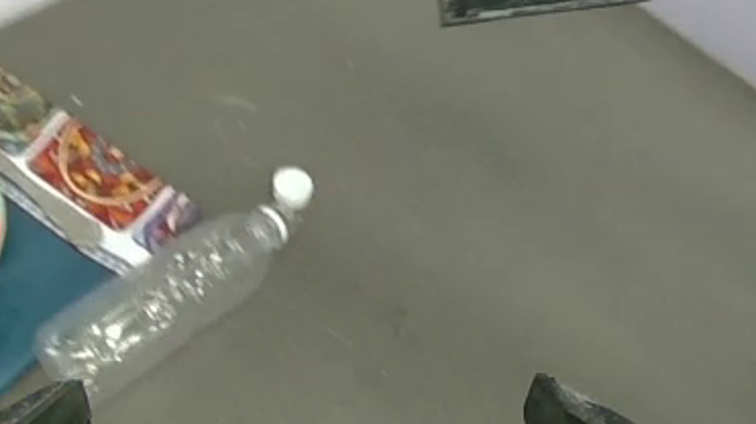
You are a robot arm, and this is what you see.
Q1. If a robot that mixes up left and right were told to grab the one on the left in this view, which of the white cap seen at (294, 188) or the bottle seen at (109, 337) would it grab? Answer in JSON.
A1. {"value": "the white cap"}

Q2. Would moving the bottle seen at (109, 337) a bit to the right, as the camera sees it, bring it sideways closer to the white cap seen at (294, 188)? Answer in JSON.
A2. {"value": "yes"}

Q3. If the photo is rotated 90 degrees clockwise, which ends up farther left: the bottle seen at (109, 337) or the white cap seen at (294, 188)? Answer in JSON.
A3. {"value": "the bottle"}

